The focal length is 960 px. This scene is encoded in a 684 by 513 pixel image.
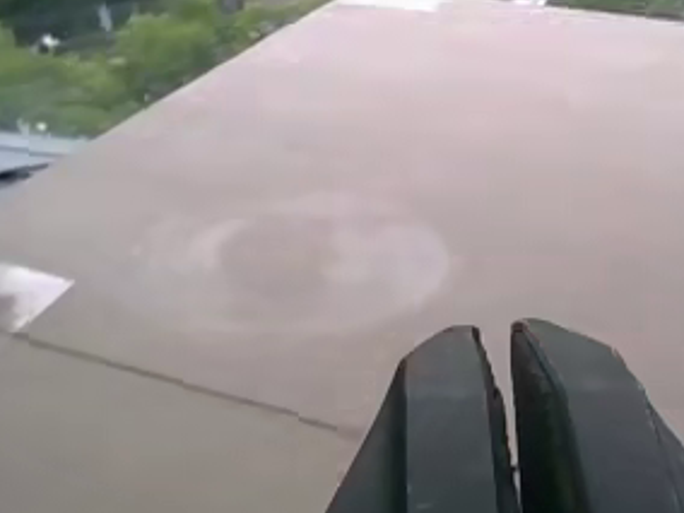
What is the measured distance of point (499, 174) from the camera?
426mm

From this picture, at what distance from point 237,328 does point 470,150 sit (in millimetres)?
171

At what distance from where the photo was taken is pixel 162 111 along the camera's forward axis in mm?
526

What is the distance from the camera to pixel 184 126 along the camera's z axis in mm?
502

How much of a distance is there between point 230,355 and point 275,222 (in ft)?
0.318

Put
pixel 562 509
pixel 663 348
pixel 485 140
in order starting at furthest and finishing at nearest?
pixel 485 140 > pixel 663 348 > pixel 562 509

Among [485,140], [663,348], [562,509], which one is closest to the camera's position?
[562,509]

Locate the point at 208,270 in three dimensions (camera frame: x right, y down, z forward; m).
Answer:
(-0.050, 0.006, 0.369)

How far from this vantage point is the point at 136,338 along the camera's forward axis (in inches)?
13.01

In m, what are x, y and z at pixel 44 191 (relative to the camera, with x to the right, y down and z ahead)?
(-0.134, -0.029, 0.444)

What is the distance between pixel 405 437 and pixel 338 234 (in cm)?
31.5

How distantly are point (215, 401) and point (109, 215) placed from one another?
0.149 meters

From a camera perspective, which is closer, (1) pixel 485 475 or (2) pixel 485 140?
(1) pixel 485 475

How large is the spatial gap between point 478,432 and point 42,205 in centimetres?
38.7

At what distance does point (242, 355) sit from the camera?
0.317m

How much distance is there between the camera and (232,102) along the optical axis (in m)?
0.530

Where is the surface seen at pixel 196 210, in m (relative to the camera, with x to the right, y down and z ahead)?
(-0.062, -0.019, 0.416)

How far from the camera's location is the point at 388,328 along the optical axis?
32.6 centimetres

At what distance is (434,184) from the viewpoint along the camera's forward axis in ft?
1.380

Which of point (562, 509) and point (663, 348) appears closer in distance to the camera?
point (562, 509)

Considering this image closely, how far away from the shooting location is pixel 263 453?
0.890 feet

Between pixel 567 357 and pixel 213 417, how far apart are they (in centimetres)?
21.8
